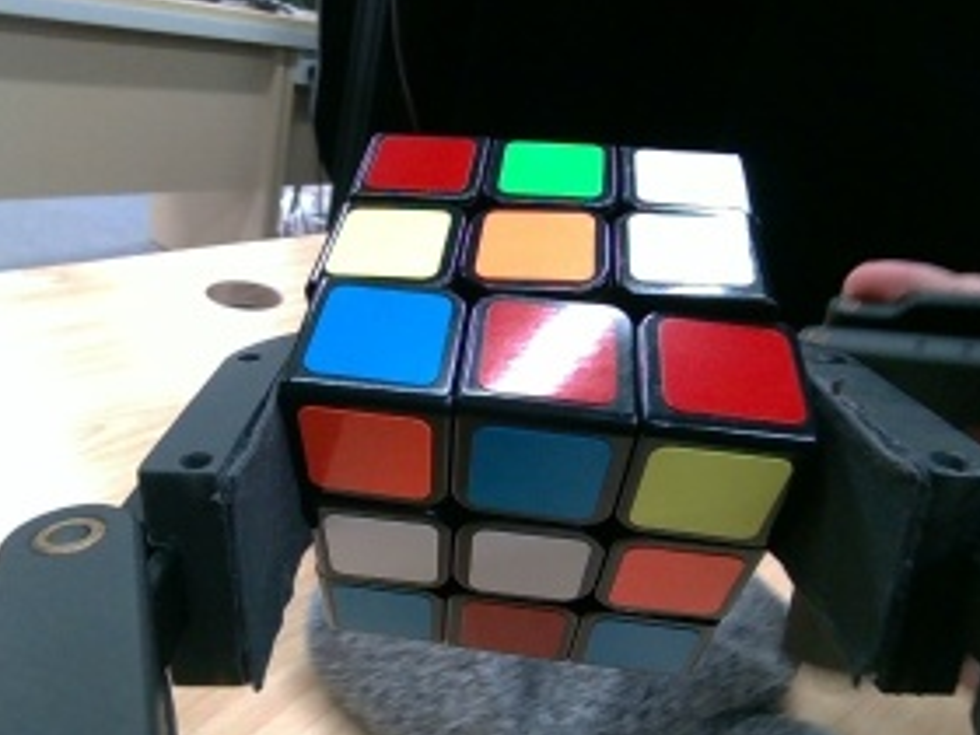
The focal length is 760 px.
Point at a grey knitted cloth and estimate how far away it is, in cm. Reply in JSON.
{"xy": [498, 722], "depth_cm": 21.2}
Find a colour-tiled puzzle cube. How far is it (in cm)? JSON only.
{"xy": [544, 386], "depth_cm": 8.6}
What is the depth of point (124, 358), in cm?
39.3
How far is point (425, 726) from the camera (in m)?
0.216
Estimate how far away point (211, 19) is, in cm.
162.8
